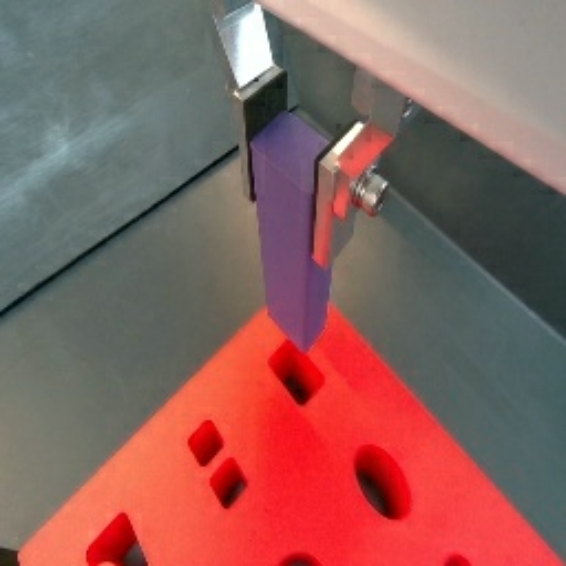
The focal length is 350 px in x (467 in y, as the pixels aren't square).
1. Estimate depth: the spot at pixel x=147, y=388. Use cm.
about 28.9 cm
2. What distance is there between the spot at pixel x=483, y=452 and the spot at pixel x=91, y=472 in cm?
about 29.7 cm
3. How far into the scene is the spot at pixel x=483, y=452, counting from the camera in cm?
about 25.9 cm
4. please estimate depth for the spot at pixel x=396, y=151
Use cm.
about 35.9 cm
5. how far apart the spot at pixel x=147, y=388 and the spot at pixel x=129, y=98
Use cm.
about 23.5 cm
